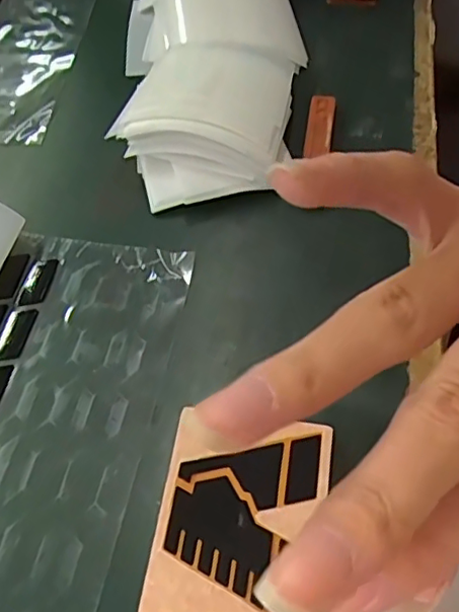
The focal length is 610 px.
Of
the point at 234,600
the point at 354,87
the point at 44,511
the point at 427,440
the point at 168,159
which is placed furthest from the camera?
the point at 354,87

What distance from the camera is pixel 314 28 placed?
1.099 ft

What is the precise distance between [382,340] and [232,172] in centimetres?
16.7

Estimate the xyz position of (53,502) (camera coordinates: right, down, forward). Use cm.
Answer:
(-6.1, 6.8, 21.4)

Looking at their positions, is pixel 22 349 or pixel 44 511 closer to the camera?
pixel 44 511

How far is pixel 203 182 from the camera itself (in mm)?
274

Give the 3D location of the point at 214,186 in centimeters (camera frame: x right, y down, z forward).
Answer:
(-0.7, -5.4, 27.4)

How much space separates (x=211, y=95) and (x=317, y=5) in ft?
0.37

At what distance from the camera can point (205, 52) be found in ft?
0.99

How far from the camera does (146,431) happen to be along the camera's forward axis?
0.23 metres

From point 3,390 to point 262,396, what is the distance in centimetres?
15.9

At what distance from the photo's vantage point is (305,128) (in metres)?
0.30

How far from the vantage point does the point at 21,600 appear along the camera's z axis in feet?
0.65

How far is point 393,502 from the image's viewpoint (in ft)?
0.35

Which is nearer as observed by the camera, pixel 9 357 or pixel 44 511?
pixel 44 511

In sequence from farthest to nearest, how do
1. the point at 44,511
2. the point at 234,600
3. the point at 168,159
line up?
the point at 168,159 > the point at 44,511 > the point at 234,600

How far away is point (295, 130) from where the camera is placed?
298 millimetres

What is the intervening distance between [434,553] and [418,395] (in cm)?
3.0

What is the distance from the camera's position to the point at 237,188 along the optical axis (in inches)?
10.79

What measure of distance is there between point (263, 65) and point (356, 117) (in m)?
0.05

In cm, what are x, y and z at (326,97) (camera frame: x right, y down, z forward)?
(4.9, -10.4, 30.1)

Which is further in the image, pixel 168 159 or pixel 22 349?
pixel 168 159

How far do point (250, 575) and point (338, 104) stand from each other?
0.726 ft
